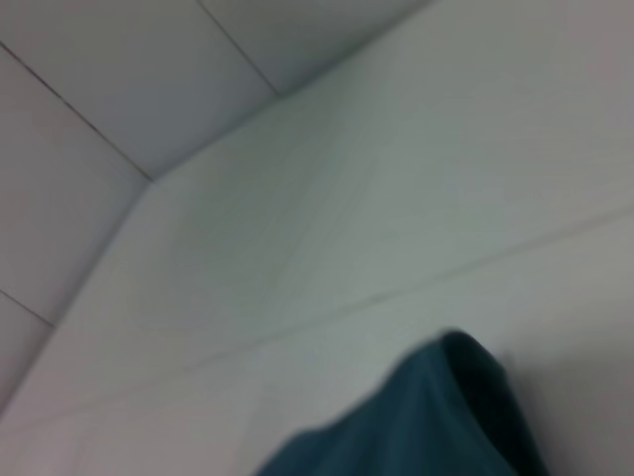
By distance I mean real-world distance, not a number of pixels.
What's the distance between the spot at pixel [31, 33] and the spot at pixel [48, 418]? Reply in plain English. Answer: Close to 0.682 meters.
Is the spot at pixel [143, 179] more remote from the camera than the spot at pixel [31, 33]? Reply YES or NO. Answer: YES
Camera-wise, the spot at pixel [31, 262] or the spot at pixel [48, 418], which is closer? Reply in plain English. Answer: That's the spot at pixel [48, 418].
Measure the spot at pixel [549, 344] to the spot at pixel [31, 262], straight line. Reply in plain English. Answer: roughly 0.948 meters
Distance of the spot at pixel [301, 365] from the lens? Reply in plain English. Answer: Somewhere near 0.492 meters.
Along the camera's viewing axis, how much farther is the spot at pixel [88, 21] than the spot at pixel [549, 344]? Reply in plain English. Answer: The gap is 0.676 meters.
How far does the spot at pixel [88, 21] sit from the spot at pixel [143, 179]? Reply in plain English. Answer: approx 0.342 meters
